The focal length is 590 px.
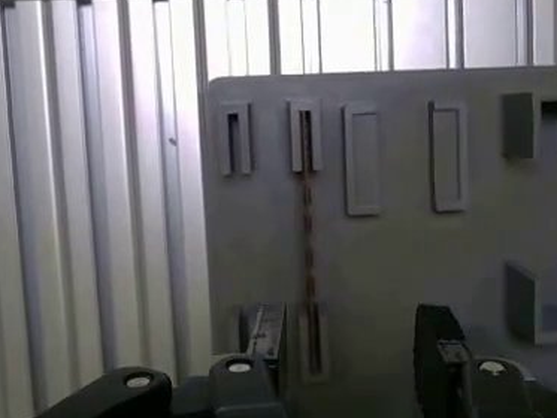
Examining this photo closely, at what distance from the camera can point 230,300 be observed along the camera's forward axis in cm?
32.5

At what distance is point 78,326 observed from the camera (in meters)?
0.332

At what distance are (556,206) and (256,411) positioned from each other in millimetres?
274

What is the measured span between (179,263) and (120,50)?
0.119 m

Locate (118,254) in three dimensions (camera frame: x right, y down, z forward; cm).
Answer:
(-8.6, 2.4, 32.7)

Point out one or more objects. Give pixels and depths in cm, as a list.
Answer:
- grey fixture tray [424, 248]: 32.1 cm

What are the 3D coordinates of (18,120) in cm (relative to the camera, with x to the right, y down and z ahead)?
(-13.8, -4.7, 31.6)

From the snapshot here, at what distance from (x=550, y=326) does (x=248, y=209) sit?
0.167 metres

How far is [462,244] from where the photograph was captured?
321 millimetres

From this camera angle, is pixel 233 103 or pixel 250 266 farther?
pixel 250 266

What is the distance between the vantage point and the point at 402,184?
315 mm

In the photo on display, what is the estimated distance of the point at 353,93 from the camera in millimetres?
307

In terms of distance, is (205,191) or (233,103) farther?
(205,191)

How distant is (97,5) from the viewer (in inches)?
12.07

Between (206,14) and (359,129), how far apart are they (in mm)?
101

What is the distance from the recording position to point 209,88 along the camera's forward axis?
12.03 inches

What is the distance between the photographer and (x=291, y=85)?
0.306m
